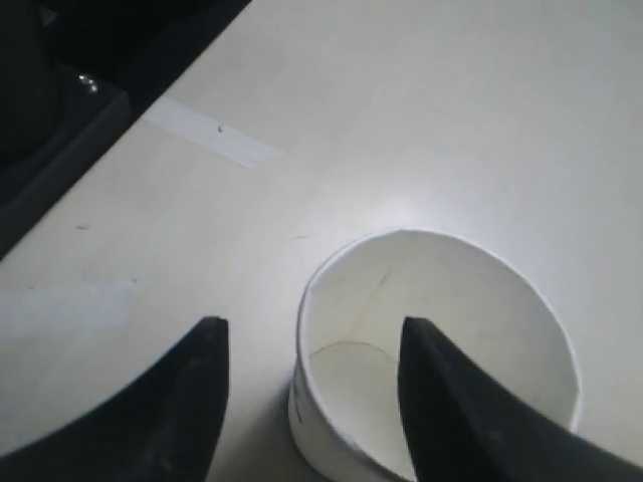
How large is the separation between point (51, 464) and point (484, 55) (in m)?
0.37

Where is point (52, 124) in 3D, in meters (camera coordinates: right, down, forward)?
(-0.124, -0.045, 0.231)

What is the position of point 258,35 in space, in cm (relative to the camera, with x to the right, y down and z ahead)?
(-4.0, -12.1, 32.3)

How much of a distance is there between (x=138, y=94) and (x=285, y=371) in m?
0.17

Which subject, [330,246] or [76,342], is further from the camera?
[330,246]

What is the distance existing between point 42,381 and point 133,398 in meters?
0.13

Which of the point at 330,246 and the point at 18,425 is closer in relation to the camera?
the point at 18,425

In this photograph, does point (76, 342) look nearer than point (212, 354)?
No

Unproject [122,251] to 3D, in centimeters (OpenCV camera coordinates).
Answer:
(-8.7, 1.3, 21.9)

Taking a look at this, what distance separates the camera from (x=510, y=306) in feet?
0.50

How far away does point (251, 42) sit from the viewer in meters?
0.32

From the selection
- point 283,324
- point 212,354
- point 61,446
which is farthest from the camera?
point 283,324

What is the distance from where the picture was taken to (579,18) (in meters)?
0.42

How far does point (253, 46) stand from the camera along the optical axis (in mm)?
316

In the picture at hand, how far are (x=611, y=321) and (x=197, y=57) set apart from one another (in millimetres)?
270

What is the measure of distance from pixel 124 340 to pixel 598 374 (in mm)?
212

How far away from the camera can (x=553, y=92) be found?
35.4 centimetres

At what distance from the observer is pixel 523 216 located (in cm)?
28.1

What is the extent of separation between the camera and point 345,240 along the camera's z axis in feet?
0.81

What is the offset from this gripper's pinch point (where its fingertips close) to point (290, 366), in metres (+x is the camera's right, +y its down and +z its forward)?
(-0.012, 0.028, 0.085)

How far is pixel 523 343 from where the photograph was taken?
5.85 inches

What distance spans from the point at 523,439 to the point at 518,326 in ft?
0.28

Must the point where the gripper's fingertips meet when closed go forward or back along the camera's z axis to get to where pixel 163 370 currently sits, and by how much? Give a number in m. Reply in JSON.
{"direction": "back", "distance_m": 0.031}

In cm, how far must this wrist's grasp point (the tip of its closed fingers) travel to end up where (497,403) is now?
4.9

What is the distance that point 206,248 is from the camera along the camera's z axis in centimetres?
22.8

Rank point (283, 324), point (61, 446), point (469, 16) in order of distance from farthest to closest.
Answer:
point (469, 16)
point (283, 324)
point (61, 446)

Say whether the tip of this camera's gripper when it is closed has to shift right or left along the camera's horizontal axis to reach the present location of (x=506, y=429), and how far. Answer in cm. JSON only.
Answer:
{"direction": "right", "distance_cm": 2.8}
